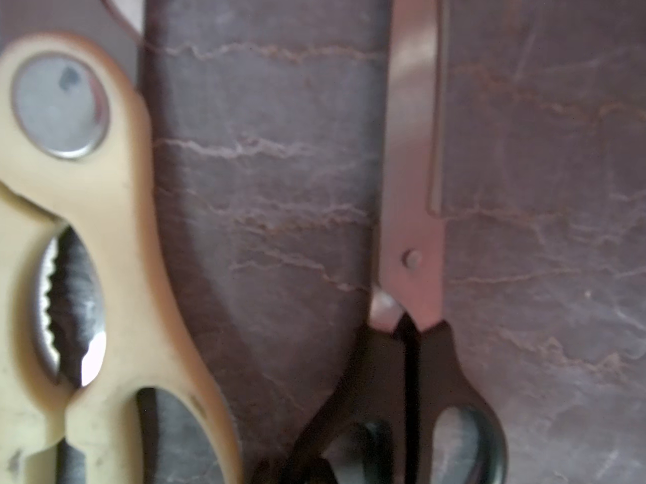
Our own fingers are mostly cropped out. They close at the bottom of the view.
Need the left-right offset of the black-handled scissors seen at 412,265 wrt the fingertips. -> Right by 1.1in
How far is it, along the gripper's heading, from the fingertips to the black-handled scissors seen at 412,265? -> Roughly 0.5in
in gripper-cam coordinates, is the cream-handled kitchen shears seen at 125,253 an up move or a down move? -> Up
From the wrist camera view, is the cream-handled kitchen shears seen at 125,253 on the gripper's left side? Yes or no? -> Yes
For the tool to point directly at the black-handled scissors seen at 412,265, does it move up or down in the camera picture? -> Up
